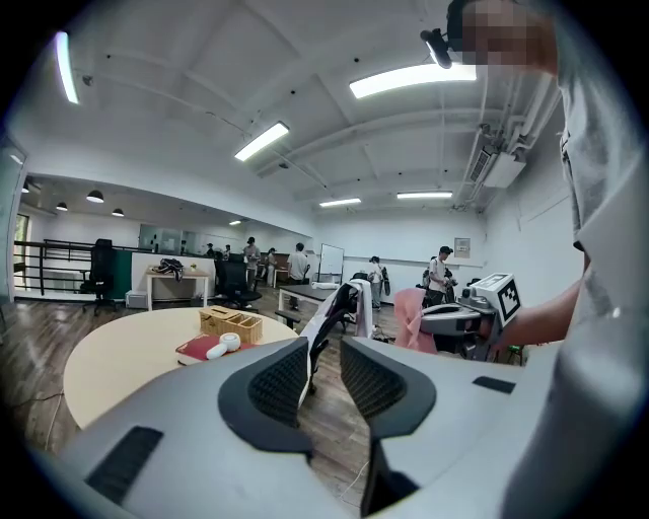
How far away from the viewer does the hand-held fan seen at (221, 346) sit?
41.9 cm

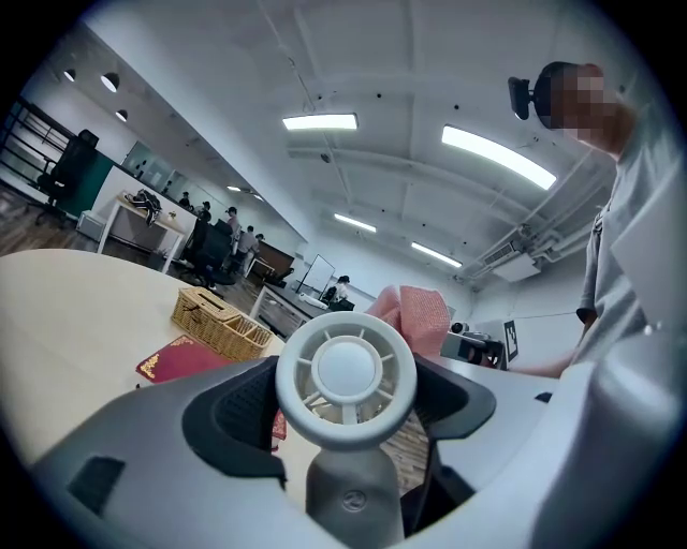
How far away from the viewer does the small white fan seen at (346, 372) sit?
8.4 cm

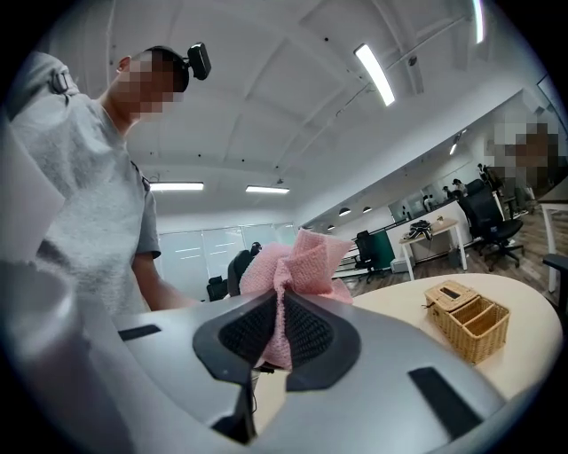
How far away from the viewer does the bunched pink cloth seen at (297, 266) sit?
11.6 cm

